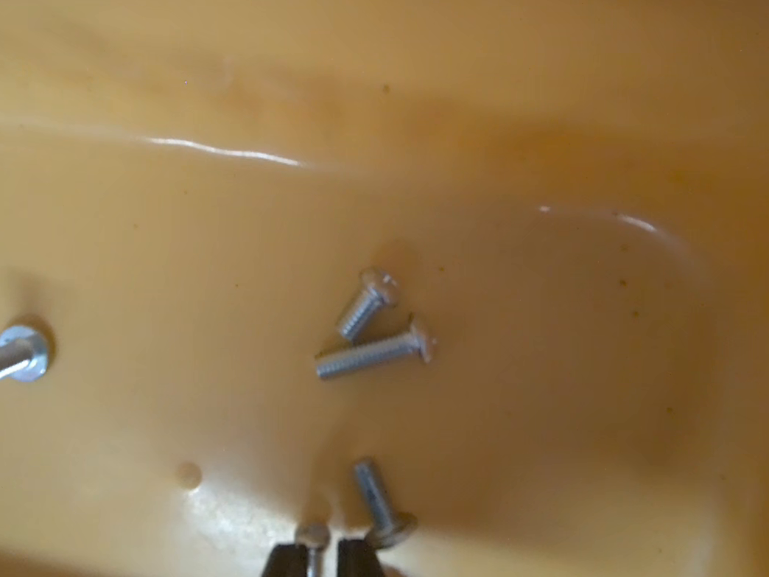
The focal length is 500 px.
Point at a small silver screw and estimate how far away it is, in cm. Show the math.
Pixel: (347, 359)
Edge pixels: (329, 379), (429, 334)
Apparent size = √((429 − 329)² + (379 − 334)²) = 110 px
True size ≈ 2.1 cm
Distance from the camera = focal length × true size / apparent size = 500 × 2.1 / 110 = 9.5 cm
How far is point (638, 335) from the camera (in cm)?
9.3
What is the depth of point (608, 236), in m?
0.089
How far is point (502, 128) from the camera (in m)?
0.087
